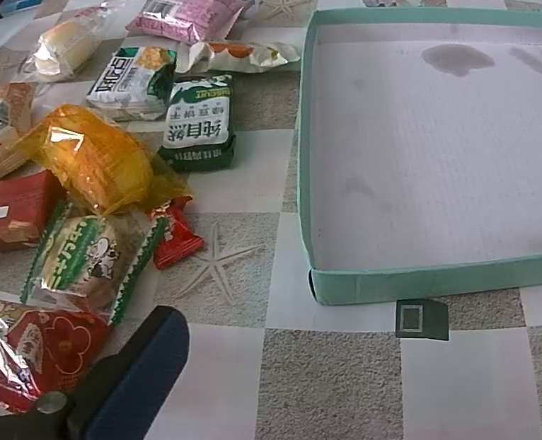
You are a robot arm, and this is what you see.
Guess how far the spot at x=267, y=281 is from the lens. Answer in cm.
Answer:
21.5 cm
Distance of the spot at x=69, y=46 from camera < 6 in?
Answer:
no
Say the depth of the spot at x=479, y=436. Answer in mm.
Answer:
153 mm
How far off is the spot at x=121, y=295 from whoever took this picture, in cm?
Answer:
21.3 cm
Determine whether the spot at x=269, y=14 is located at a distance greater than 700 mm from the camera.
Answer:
no
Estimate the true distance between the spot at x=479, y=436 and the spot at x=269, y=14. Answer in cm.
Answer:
36.7 cm
